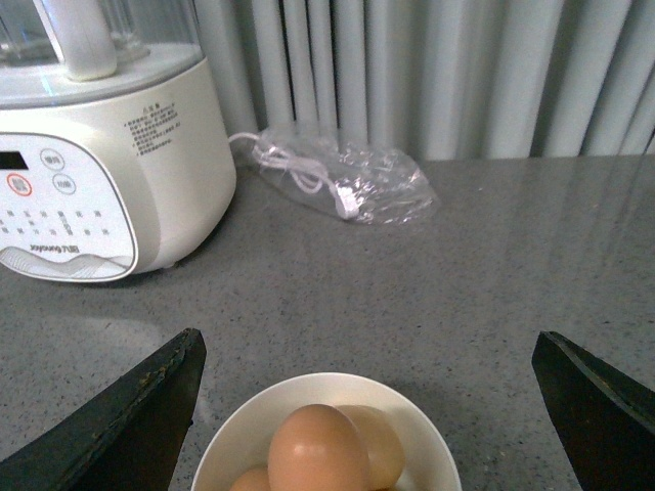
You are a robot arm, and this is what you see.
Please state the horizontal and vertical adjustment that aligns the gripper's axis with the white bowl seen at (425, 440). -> Jog 3.8 centimetres to the right and 10.5 centimetres down.
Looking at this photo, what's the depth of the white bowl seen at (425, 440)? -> It's about 19.3 centimetres away.
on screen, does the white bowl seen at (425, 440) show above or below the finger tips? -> In the shot, the white bowl seen at (425, 440) is below the finger tips.
